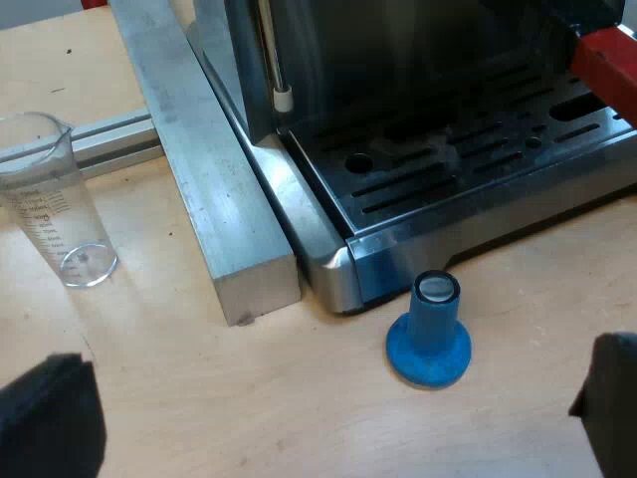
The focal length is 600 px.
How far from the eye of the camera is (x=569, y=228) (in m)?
0.428

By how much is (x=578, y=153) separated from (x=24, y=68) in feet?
1.703

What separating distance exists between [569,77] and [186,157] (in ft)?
0.926

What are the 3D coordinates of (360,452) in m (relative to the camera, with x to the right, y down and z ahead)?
(0.019, 0.110, 0.336)

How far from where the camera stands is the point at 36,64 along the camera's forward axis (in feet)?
1.977

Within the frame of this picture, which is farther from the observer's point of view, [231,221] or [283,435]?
[231,221]

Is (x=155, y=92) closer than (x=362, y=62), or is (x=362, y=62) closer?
(x=362, y=62)

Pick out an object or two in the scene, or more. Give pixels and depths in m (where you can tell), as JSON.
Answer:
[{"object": "thin steam wand", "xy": [279, 70], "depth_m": 0.386}, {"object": "aluminium bar", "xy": [214, 189], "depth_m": 0.404}, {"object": "handle", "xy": [609, 68], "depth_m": 0.226}, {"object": "blue tamper", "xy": [430, 331], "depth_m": 0.330}, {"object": "clear measuring glass", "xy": [55, 199]}, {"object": "espresso machine", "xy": [418, 119], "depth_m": 0.426}]

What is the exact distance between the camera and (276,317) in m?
0.398

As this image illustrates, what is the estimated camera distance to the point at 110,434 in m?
0.354

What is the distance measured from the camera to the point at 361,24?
0.395m

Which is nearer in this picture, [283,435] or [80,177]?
[283,435]

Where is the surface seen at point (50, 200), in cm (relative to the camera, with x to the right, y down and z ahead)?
(-16.2, -3.2, 35.8)

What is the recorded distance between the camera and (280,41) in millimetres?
378

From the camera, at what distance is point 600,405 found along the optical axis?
114 millimetres

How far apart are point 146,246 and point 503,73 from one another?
0.960ft

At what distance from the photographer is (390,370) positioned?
36.7 centimetres

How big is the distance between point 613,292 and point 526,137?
0.379 ft
